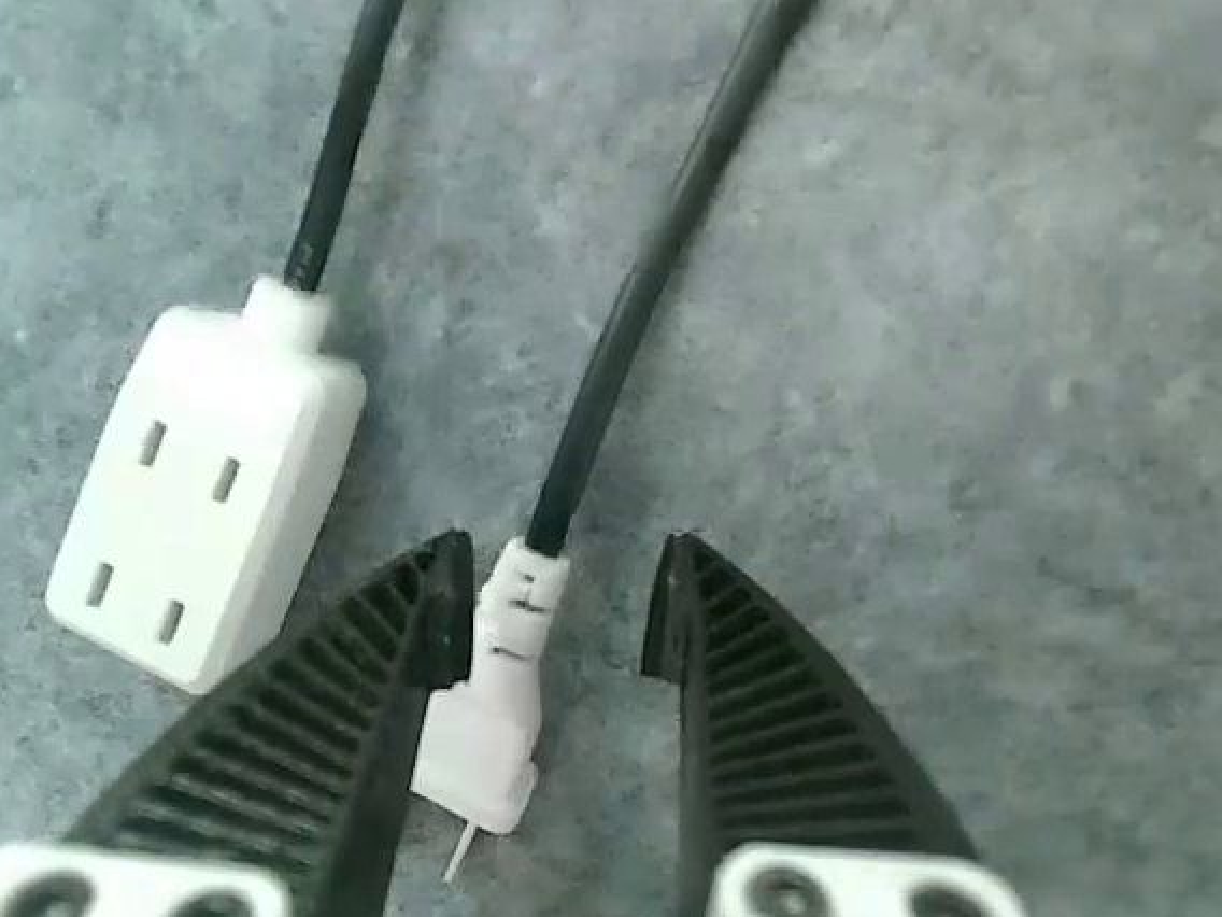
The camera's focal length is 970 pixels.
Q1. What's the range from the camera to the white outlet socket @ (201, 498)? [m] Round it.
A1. 0.13m

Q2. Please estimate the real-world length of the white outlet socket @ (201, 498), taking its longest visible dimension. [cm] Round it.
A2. 6cm

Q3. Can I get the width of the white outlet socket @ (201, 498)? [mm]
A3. 33mm

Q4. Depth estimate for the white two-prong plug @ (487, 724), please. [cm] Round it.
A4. 13cm

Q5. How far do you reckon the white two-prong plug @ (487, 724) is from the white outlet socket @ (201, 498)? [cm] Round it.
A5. 5cm

